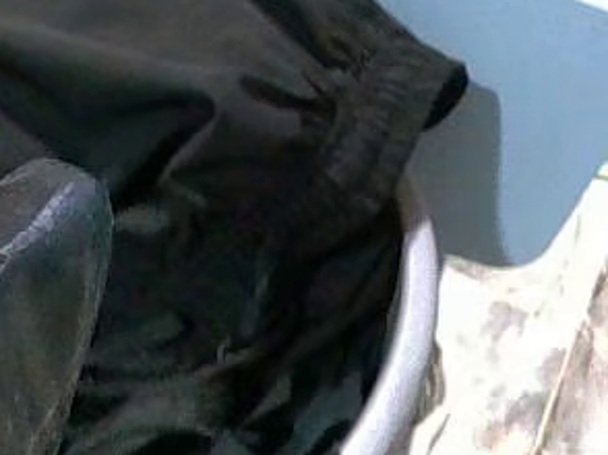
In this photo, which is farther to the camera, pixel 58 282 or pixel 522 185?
pixel 522 185

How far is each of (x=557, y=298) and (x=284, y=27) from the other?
0.79 meters

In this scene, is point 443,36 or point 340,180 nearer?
point 340,180

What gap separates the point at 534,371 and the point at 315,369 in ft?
2.38

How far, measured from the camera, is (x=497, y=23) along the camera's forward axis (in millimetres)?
396

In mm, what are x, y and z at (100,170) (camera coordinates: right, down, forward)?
(-72, -20, 298)

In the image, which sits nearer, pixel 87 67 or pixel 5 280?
pixel 5 280

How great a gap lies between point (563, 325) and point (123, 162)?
0.83 metres

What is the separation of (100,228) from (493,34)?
1.099ft

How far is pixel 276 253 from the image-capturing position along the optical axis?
1.011 ft

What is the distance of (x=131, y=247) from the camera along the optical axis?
0.972ft

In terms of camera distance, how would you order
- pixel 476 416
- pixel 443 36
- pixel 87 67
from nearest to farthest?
pixel 87 67, pixel 443 36, pixel 476 416

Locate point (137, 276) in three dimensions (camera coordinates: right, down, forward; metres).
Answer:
(-0.059, 0.017, 0.301)

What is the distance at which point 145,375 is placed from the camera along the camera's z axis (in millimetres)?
301

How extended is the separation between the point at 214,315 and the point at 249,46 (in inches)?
4.02

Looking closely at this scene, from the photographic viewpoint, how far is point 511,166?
0.45 meters

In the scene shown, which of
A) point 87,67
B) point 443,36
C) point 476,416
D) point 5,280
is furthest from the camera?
point 476,416

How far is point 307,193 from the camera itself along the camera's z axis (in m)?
0.30

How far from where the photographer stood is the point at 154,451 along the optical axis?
278 millimetres

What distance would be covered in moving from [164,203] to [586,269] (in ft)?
2.88

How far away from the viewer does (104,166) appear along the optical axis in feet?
0.98

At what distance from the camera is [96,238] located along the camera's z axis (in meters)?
0.10

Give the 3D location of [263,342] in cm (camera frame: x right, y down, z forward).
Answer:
(-1.4, 4.1, 30.7)
